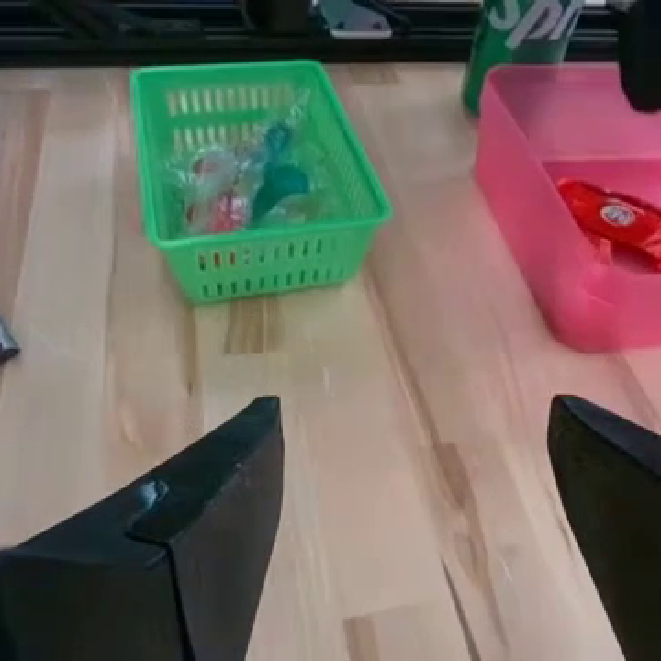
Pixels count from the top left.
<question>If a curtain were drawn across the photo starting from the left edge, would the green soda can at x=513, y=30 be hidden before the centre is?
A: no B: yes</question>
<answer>A</answer>
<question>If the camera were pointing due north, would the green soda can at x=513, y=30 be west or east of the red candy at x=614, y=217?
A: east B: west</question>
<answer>B</answer>
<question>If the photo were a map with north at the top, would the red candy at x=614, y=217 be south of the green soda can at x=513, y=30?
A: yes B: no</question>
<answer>A</answer>
